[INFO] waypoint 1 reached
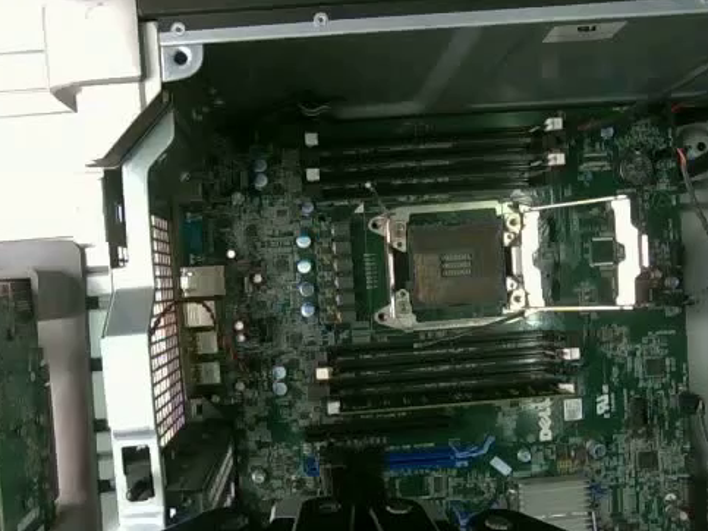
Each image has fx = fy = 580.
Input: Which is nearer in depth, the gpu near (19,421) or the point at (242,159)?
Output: the gpu near (19,421)
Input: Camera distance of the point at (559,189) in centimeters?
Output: 36.2 cm
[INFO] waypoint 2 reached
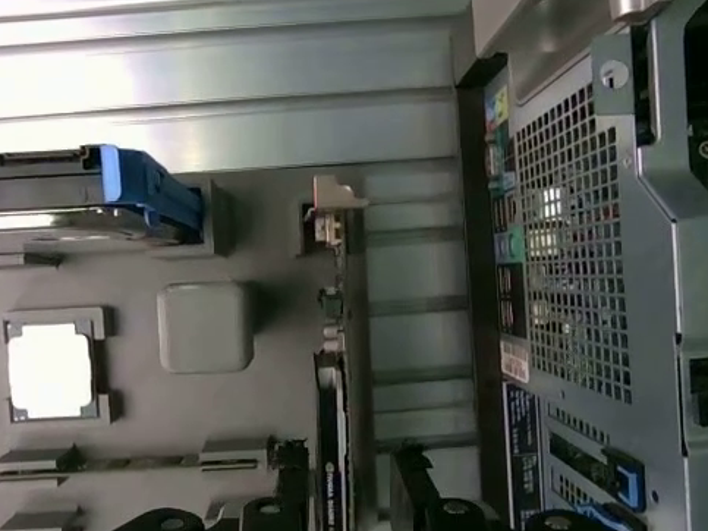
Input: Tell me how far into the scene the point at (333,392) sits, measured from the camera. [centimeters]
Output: 24.8 cm
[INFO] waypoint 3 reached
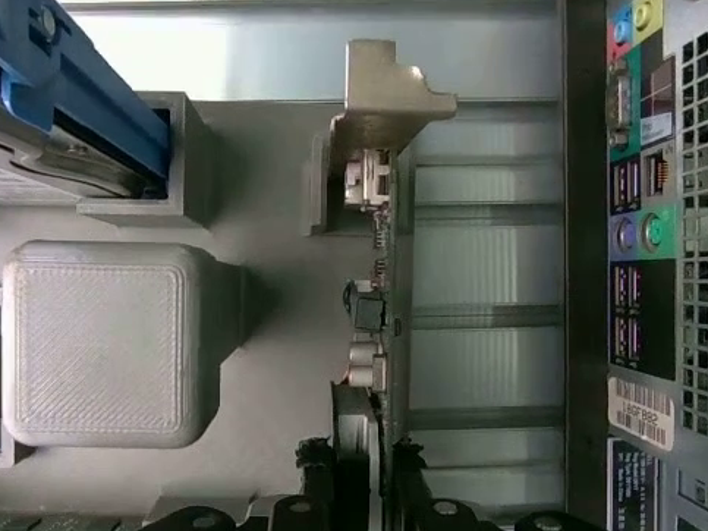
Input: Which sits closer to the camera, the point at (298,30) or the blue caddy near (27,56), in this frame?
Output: the blue caddy near (27,56)
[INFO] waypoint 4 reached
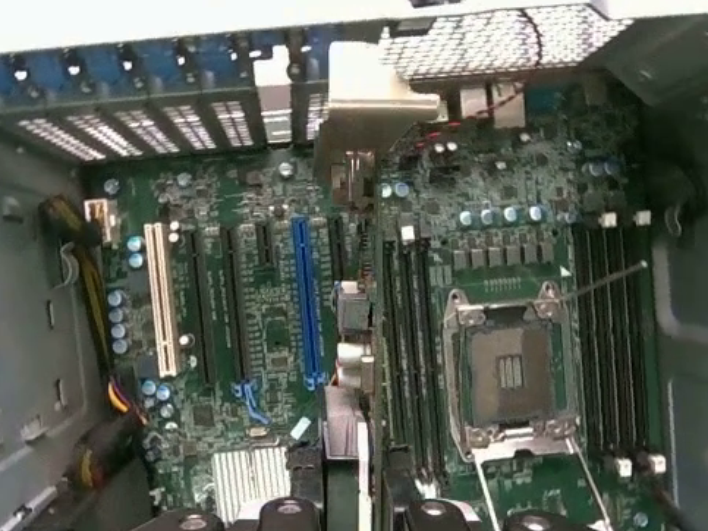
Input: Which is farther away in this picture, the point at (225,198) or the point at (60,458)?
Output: the point at (225,198)
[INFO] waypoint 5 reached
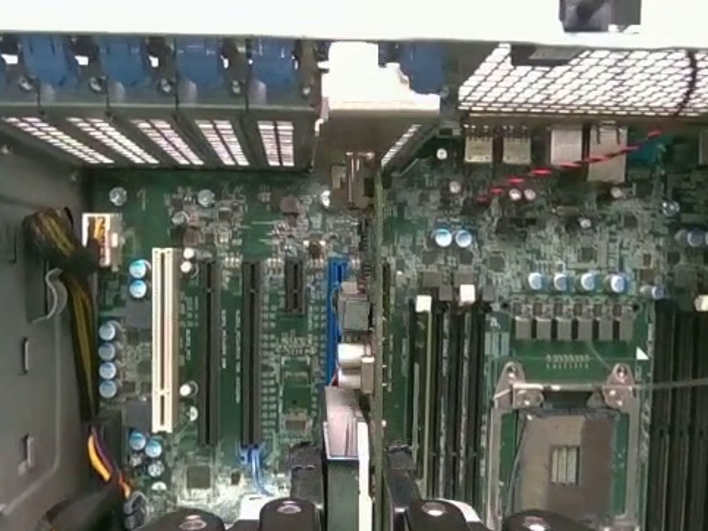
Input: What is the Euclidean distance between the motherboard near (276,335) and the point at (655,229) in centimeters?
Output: 19.6 cm
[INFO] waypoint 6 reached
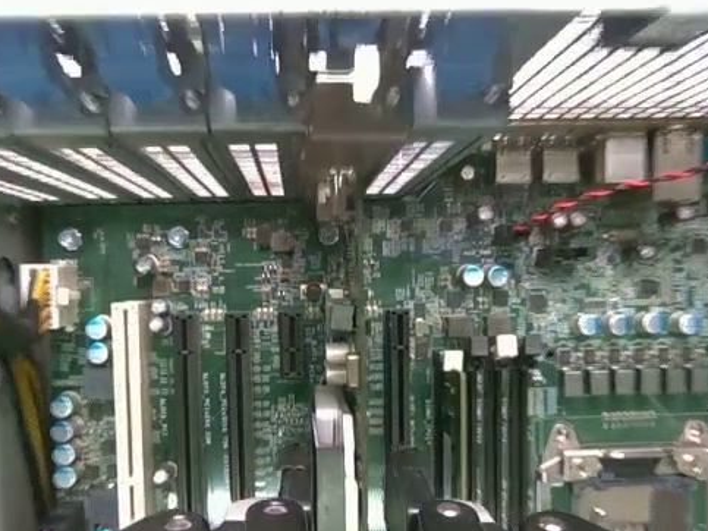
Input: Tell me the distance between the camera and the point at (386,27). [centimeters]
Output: 10.9 cm
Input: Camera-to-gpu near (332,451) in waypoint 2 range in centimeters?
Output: 24.6 cm
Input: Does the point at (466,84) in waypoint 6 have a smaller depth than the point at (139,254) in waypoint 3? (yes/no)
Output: no
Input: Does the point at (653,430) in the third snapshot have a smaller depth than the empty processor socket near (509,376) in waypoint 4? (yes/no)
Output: yes
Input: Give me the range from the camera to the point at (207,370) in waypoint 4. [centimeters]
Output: 32.2 cm
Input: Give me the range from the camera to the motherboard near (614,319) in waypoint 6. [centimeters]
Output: 23.0 cm
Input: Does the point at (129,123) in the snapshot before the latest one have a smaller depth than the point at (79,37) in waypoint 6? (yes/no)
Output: no
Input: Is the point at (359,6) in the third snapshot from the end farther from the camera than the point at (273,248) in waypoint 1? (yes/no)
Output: no
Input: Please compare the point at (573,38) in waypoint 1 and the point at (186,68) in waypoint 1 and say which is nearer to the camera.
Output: the point at (186,68) in waypoint 1
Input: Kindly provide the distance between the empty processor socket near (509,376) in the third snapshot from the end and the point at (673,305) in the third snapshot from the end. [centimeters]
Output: 10.2 cm
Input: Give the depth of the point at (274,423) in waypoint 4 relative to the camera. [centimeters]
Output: 33.0 cm
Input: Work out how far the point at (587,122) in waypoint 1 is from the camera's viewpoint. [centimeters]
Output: 36.0 cm
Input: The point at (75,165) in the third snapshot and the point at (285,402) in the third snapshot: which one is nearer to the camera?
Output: the point at (75,165) in the third snapshot
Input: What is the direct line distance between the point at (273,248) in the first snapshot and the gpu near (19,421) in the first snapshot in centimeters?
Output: 17.0 cm
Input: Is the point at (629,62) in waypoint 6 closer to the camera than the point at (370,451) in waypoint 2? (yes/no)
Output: yes
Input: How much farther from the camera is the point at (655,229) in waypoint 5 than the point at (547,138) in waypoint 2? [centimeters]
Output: 4.7 cm
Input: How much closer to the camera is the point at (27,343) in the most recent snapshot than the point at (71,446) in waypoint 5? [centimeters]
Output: 8.7 cm
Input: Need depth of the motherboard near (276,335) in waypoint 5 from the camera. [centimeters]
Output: 27.7 cm
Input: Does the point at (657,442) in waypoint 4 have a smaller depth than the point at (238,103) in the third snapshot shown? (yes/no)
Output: no
